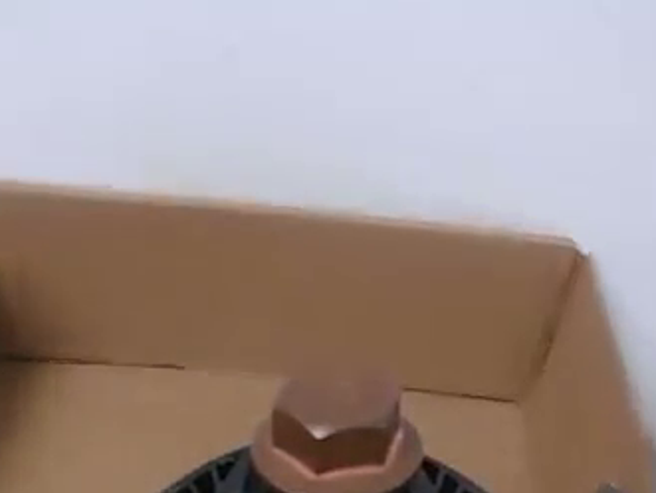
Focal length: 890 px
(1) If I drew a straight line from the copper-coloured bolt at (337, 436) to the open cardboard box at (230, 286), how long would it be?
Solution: It's about 175 mm.
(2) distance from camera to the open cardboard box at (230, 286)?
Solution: The open cardboard box at (230, 286) sits about 283 mm away.
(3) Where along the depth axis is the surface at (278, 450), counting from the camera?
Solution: 116 mm from the camera.
